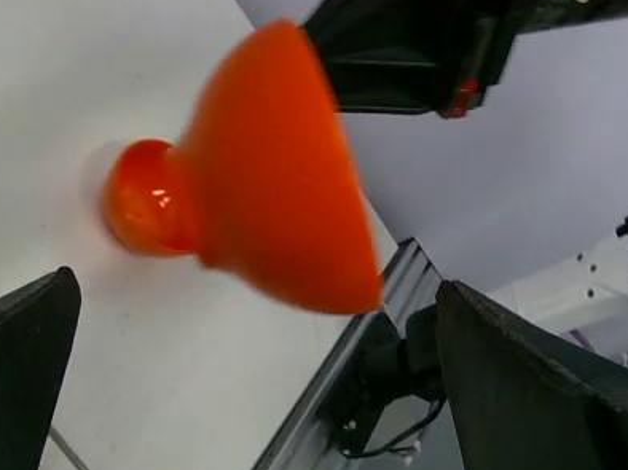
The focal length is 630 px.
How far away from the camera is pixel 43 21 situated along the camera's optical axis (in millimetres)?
587

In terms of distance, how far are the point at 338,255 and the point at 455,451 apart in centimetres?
72.5

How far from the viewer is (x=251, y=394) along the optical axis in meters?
0.607

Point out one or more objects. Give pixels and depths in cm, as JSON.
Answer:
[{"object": "held bowl", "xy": [274, 188], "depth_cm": 19.1}]

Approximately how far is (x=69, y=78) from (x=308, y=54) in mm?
466

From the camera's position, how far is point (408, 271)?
3.044 ft

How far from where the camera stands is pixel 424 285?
948 millimetres

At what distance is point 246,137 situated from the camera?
7.73 inches

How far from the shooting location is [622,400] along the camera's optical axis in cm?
8.0

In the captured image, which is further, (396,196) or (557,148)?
(396,196)

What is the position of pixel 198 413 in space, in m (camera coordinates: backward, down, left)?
(-0.551, 0.158, 0.102)

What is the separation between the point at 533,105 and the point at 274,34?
2.214ft

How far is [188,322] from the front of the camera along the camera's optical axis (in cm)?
58.2

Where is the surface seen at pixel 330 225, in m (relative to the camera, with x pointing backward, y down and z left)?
(-0.186, -0.003, -0.005)

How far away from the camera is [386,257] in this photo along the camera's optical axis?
902 mm

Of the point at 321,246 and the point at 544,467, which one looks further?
the point at 321,246

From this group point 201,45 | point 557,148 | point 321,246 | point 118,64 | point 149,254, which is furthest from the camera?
point 557,148

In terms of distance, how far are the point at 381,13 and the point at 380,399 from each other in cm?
54.0
